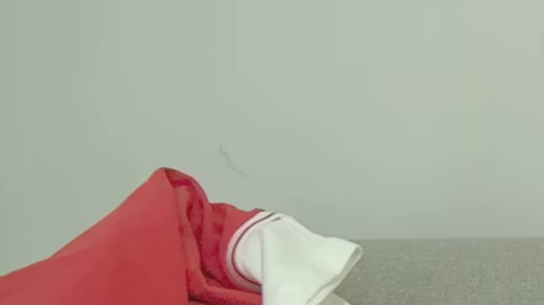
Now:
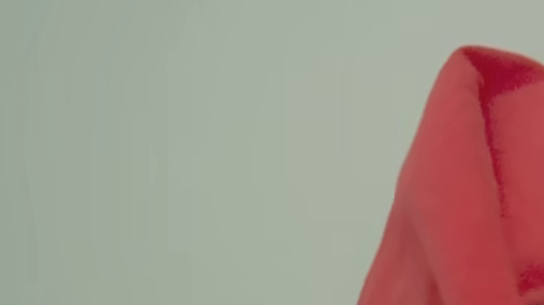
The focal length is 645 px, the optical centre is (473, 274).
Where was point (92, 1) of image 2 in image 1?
out of view
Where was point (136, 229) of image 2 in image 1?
out of view
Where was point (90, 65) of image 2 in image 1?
out of view
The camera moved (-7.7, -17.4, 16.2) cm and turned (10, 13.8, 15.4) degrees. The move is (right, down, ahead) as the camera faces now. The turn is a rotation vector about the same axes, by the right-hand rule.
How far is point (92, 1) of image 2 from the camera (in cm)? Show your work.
In image 1: out of view, so can't triangulate
Depth by eye: about 32.7 cm
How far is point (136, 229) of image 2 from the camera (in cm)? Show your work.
In image 1: out of view, so can't triangulate
Depth by eye: about 35.7 cm
